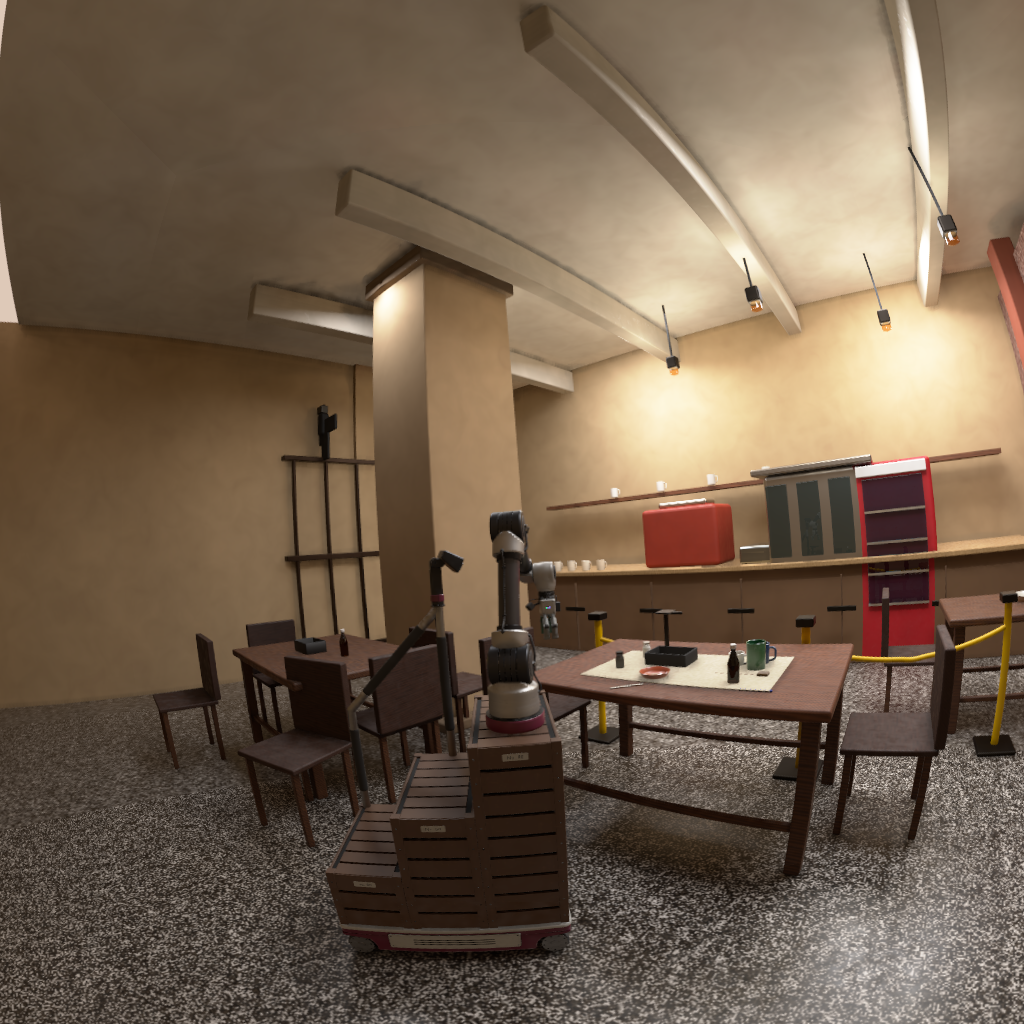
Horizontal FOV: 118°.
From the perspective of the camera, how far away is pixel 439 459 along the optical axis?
3744 millimetres

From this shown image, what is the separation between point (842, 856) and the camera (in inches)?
53.65

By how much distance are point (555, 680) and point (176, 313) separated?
5.04 m

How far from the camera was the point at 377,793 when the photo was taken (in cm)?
248.8

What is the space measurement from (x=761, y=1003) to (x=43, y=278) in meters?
6.36

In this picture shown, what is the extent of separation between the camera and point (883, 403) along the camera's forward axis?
173.22 inches

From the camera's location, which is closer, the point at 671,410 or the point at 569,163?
the point at 569,163

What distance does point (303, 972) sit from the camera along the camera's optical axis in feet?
3.42

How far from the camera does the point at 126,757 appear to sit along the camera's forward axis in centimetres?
252.3

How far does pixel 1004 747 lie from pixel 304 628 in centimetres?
653.8

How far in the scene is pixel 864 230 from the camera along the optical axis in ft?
10.75

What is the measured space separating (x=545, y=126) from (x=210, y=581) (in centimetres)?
533.3

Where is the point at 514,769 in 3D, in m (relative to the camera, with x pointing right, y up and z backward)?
(0.007, -0.716, -1.256)

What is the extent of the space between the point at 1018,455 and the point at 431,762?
19.964 ft

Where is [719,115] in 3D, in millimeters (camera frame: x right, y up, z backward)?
(1327, 2536, -2270)

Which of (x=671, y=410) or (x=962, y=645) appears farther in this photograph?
(x=671, y=410)

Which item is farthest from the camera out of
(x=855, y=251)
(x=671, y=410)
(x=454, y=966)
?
(x=671, y=410)

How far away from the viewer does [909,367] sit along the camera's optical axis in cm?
414.2

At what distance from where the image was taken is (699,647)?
2.50 m

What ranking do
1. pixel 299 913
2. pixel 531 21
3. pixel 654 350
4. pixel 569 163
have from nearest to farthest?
pixel 299 913
pixel 531 21
pixel 569 163
pixel 654 350

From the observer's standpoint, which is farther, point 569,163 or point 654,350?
point 654,350

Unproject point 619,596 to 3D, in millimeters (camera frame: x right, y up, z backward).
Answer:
(1237, -972, -5576)

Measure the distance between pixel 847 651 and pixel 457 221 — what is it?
3791 mm
